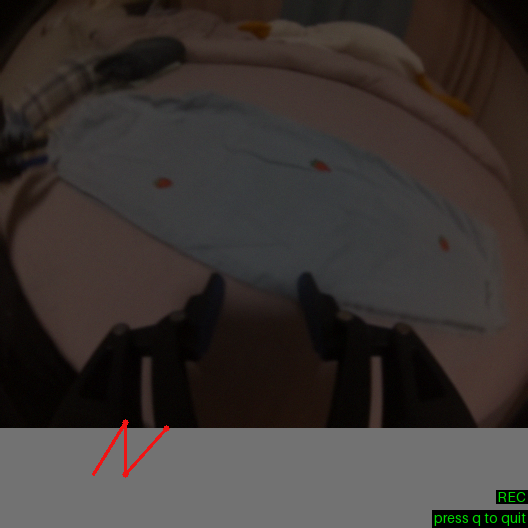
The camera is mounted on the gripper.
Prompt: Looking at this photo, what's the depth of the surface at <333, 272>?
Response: 15.1 cm

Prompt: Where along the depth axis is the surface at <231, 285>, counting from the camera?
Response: 14.5 cm

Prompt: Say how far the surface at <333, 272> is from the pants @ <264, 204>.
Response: 8.4 cm

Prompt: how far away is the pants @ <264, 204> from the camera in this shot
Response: 18.4 cm

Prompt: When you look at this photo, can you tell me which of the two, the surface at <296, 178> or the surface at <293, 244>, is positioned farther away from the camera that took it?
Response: the surface at <296, 178>

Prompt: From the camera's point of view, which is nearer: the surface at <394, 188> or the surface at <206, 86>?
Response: the surface at <394, 188>

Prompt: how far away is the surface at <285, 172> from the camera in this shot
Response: 20.9 cm

